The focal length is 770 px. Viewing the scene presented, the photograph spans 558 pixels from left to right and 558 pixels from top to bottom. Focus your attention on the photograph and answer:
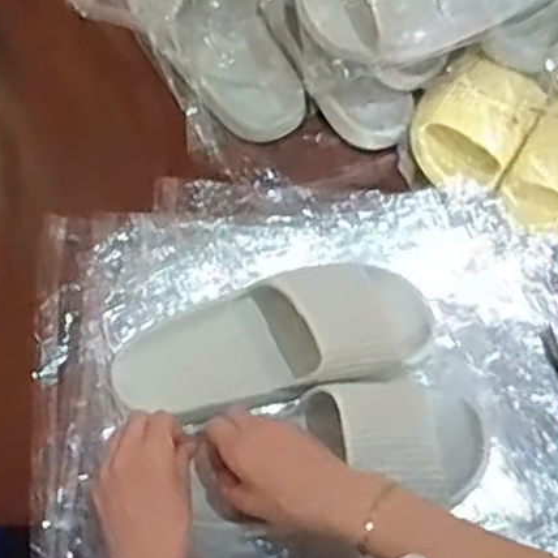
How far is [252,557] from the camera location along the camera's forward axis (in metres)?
0.56

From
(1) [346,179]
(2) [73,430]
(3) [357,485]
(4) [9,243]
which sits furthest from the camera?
(1) [346,179]

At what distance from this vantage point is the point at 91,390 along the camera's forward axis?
63.3 cm

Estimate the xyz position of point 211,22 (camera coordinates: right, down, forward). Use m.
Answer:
(-0.066, -0.243, 0.751)

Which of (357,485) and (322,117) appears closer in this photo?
(357,485)

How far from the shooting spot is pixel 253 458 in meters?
0.54

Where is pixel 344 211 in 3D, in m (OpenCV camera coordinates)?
(0.059, -0.060, 0.720)

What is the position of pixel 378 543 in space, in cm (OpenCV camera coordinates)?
(6.2, 16.5, 47.5)

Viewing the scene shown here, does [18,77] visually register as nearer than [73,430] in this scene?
No

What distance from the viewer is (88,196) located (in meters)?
0.72

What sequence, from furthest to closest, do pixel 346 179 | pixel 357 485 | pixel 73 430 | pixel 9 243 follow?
pixel 346 179, pixel 9 243, pixel 73 430, pixel 357 485

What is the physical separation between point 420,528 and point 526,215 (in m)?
0.36

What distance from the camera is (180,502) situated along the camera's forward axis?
0.52 m

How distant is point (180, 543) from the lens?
507mm

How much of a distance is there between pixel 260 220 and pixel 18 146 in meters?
0.25

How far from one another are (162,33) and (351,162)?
0.741 feet

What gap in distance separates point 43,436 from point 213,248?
0.22 meters

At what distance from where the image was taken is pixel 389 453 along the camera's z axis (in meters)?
0.57

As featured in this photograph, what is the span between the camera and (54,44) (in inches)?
31.37

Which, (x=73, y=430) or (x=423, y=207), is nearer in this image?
(x=73, y=430)

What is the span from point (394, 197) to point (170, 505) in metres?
0.36

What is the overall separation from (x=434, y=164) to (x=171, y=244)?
256 mm

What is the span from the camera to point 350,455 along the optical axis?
56.7 centimetres
